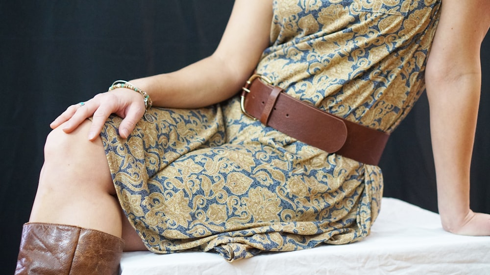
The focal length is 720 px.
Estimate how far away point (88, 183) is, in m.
0.91
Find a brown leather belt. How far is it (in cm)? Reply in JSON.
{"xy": [310, 123], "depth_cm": 109.4}
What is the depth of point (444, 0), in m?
1.07
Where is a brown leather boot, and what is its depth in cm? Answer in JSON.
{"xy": [67, 251], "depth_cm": 87.2}
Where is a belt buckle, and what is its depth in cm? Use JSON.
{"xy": [248, 91], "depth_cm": 116.8}
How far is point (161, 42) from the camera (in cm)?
149.1
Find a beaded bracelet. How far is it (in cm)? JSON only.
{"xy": [133, 87], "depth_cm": 102.1}
